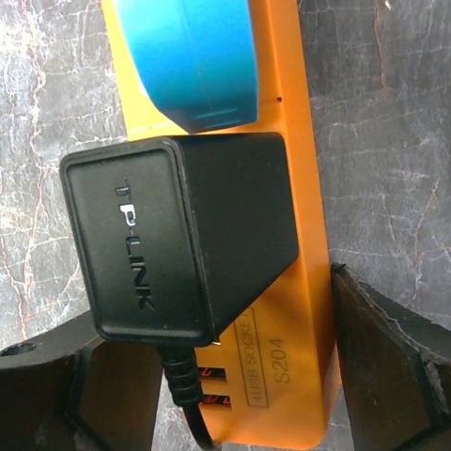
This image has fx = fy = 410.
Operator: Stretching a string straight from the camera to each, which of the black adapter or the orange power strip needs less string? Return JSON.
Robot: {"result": "the black adapter"}
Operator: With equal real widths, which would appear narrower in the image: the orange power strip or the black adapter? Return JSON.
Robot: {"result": "the orange power strip"}
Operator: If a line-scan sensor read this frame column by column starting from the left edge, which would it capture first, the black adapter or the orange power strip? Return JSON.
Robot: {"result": "the black adapter"}
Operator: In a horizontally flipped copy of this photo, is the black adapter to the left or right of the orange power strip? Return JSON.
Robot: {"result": "right"}
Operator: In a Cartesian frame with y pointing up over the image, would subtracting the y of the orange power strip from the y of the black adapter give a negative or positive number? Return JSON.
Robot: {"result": "positive"}
